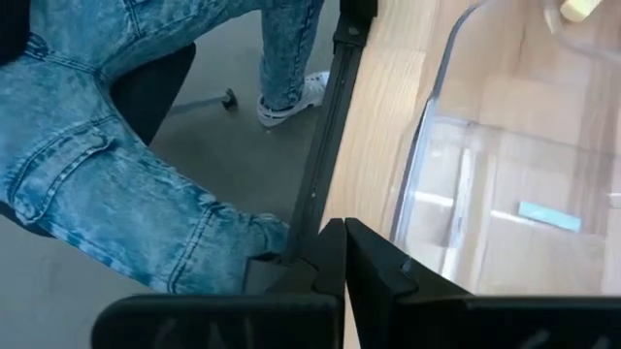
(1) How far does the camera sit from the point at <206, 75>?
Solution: That's 116 cm.
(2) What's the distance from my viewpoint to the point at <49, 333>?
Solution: Roughly 104 cm.
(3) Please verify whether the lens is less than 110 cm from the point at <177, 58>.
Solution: yes
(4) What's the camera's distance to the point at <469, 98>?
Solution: Depth: 23 cm.
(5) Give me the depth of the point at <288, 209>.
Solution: 107 cm.
